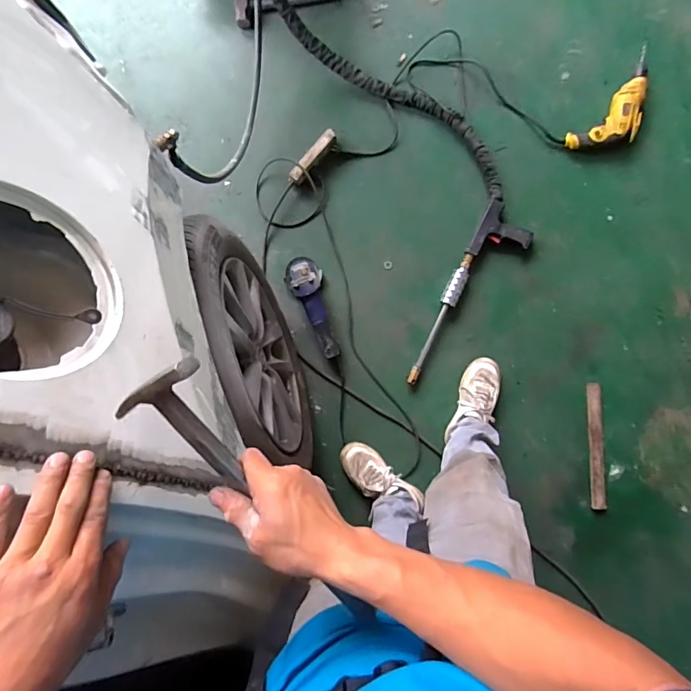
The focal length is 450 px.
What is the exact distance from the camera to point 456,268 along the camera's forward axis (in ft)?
4.127

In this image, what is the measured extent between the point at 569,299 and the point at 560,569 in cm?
74.0

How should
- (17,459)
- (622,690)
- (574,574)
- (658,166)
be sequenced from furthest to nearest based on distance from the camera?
(658,166) > (574,574) > (17,459) > (622,690)

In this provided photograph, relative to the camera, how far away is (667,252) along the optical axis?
4.408 ft

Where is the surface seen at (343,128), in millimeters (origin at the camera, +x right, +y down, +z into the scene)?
(-5, -670, 1382)

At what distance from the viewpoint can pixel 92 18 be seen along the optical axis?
139.8 cm

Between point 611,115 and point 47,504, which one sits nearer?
point 47,504

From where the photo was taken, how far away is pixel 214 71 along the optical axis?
4.551 feet

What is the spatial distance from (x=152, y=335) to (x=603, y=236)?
1.311m

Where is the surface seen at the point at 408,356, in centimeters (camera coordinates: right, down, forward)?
(18.0, 3.1, 126.9)

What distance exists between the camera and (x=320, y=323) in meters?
1.269

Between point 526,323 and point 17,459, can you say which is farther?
point 526,323

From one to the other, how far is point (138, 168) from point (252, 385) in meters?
0.401

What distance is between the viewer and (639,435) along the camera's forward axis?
4.098 ft

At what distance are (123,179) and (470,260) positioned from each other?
0.947 meters

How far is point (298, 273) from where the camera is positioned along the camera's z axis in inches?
48.74

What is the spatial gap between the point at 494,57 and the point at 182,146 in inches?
38.90

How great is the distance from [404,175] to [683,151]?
2.751 feet

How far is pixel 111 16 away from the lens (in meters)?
1.400

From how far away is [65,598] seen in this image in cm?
31.2

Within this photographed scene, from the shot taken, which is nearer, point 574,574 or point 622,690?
point 622,690

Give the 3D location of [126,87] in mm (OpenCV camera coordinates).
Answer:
(-679, -799, 1381)

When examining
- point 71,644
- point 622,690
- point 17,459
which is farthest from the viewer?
point 17,459
